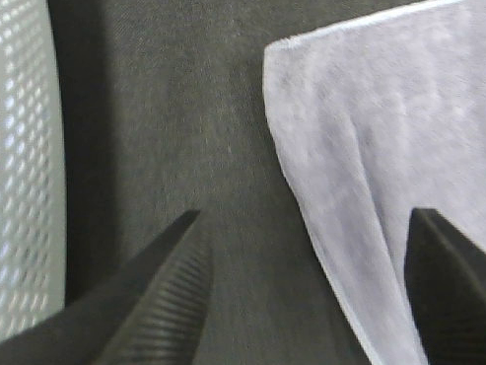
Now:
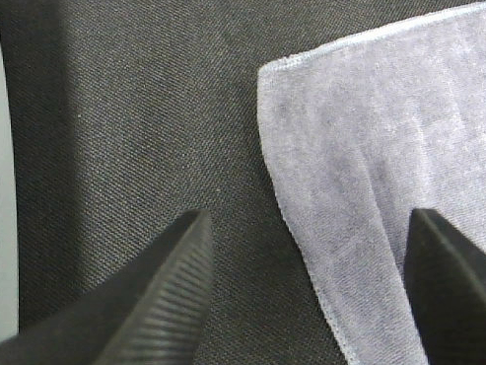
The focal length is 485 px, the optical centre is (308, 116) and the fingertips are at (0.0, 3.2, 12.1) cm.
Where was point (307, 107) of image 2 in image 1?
[305, 82]
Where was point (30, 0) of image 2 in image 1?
out of view
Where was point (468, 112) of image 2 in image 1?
[444, 89]
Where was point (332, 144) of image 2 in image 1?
[326, 113]
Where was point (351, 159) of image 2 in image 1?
[342, 126]
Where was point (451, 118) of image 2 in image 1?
[429, 94]
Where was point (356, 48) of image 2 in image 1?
[349, 33]
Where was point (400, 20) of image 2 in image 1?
[388, 8]
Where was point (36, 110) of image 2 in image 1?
[80, 82]
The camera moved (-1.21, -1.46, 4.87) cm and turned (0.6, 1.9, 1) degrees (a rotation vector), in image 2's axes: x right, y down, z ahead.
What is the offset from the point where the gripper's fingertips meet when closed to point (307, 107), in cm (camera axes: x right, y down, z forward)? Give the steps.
In image 1: (305, 82)
Lens distortion: small
With the camera's turn undone = (305, 82) rotated by (-0.6, -1.9, -1) degrees = (288, 87)
Disparity in y = 87 − 107 = -20 px
Pixels from centre = 87 − 116 = -29 px
Depth = (focal length × move down − pixels from centre × move ahead) ÷ disparity = (485 × (-1.46) − (-29) × 4.87) ÷ (-20) = (-708.1 − (-141.23)) ÷ (-20) = -566.87 ÷ (-20) = 28.3 cm
Right of the camera = (x − centre x) × depth ÷ focal length = (307 − 308) × 28.3 ÷ 485 = -0.1 cm
Down from the camera = (y − centre y) × depth ÷ focal length = (107 − 116) × 28.3 ÷ 485 = -0.5 cm
From the fingertips = (right, down, depth) − fingertips = (-0.1, -0.5, 28.3) − (0.0, 3.2, 12.1) = (-0.1, -3.7, 16.2) cm
Between the fingers? no
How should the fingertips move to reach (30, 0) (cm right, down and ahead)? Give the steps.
In image 1: out of view, so can't triangulate
Depth ≈ 29.8 cm
Right of the camera ≈ -16.9 cm
Down from the camera ≈ -7.0 cm
From the fingertips = (right, down, depth) − fingertips = (-16.9, -7.0, 29.8) − (0.0, 3.2, 12.1) = (-16.9, -10.2, 17.7) cm
Between the fingers? no
